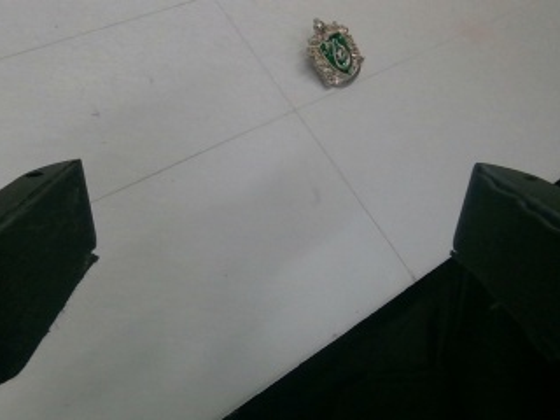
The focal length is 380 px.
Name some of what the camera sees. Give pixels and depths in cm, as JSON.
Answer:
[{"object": "pendant", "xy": [333, 53], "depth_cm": 21.8}]

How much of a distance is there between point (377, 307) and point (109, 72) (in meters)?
0.178

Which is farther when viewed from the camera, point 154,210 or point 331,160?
point 331,160

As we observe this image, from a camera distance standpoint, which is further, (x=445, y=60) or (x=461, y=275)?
(x=445, y=60)

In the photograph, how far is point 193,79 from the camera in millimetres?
203

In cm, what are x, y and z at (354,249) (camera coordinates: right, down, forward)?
(3.6, 1.9, 18.8)

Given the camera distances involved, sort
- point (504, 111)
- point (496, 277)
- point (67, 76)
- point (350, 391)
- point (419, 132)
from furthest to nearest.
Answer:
point (504, 111) > point (419, 132) > point (67, 76) > point (350, 391) > point (496, 277)

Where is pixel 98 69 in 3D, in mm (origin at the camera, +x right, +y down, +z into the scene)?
(-95, -74, 191)

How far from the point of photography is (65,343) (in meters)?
0.142

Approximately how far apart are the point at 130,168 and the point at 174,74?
0.061 m

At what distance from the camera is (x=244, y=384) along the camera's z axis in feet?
0.504

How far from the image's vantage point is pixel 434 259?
0.197 m

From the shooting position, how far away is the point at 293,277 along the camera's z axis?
0.175 metres

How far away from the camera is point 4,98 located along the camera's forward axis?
173 millimetres

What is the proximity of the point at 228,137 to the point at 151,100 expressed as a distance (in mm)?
44

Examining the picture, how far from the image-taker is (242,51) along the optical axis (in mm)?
217

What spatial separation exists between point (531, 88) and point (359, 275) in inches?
7.25

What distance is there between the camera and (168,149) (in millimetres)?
184
